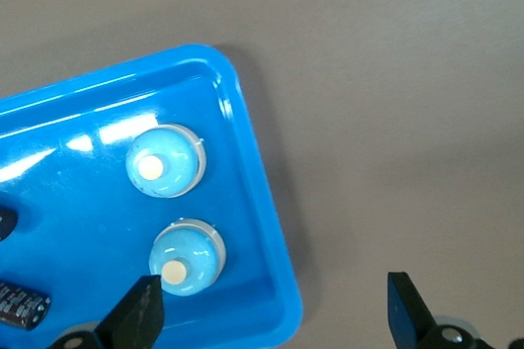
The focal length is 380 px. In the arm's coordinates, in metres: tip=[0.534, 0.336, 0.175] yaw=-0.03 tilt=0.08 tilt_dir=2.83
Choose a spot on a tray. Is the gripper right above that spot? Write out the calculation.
Tray: pixel (56, 139)
Spot straight below the gripper: (301, 189)
Error right in the picture ≈ -0.220 m
Error up in the picture ≈ 0.046 m
Picture right, in the arm's axes = (cos(yaw), sin(yaw)) = (cos(-0.03), sin(-0.03)) = (1.000, -0.030)
Picture up, in the arm's axes = (-sin(yaw), cos(yaw)) = (0.030, 1.000)
Move = error right × picture right + error up × picture up = -0.220 × (1.000, -0.030) + 0.046 × (0.030, 1.000) = (-0.219, 0.053) m
New position = tip + move = (0.534, 0.336) + (-0.219, 0.053) = (0.315, 0.389) m
Length of the move = √((-0.219)² + 0.053²) = 0.225 m
Lined up (within 0.02 m)? 0.225 ≥ 0.02, so no
